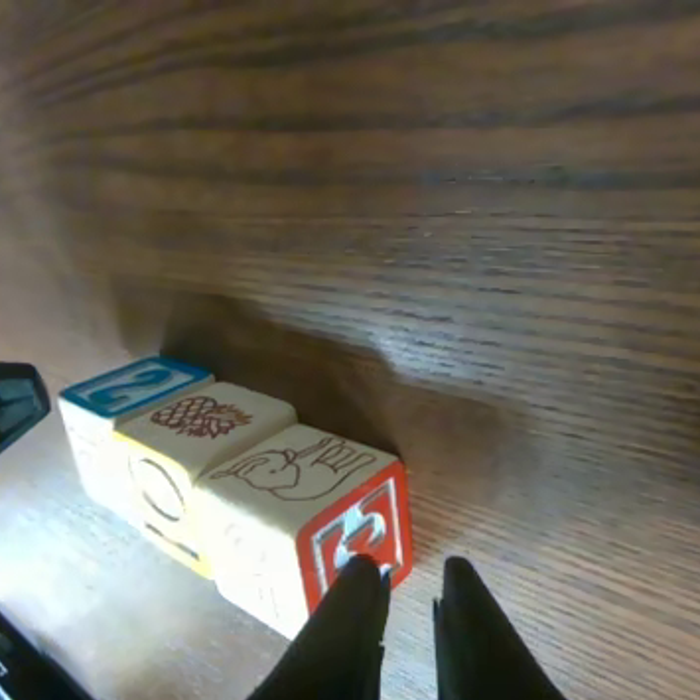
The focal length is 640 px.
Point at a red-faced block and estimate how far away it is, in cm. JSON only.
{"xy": [304, 501], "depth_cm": 11.6}
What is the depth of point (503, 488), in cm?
11.6
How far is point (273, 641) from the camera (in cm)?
19.9
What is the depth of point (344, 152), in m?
0.113
